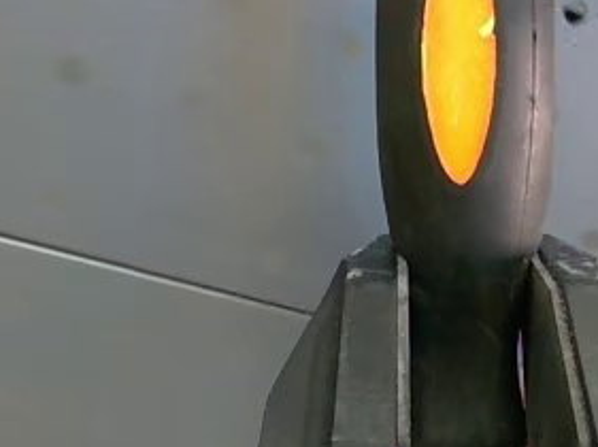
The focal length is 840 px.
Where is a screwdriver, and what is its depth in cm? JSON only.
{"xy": [464, 130], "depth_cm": 11.1}
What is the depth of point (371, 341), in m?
0.10
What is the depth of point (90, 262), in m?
0.18
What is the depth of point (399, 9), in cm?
11.3
